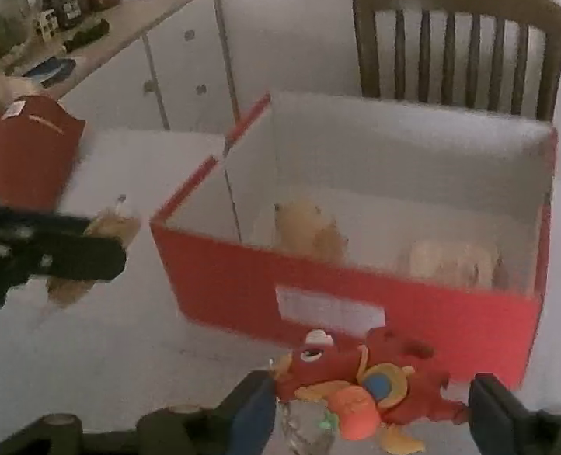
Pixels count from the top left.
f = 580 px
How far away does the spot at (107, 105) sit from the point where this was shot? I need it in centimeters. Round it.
100 centimeters
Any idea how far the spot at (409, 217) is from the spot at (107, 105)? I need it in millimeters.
667 millimeters
